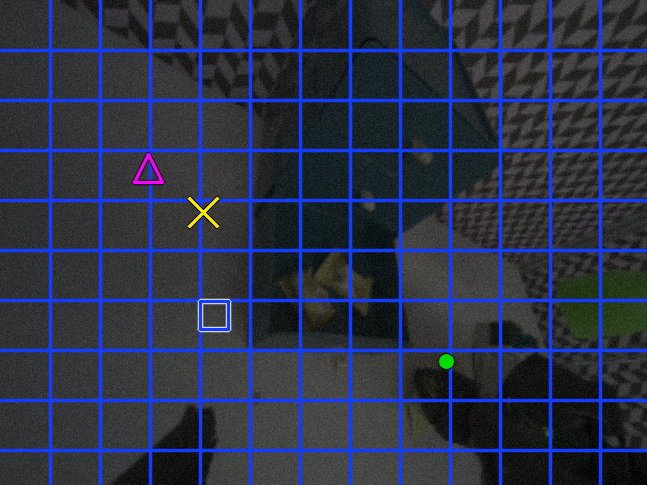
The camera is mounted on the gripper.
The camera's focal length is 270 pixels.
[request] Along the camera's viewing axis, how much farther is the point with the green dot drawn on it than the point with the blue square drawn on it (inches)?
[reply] 7.2 in.
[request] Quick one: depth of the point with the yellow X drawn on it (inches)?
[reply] The camera is 12.8 in from the point with the yellow X drawn on it.
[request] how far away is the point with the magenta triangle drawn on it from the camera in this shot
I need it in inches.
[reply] 12.3 in, roughly.
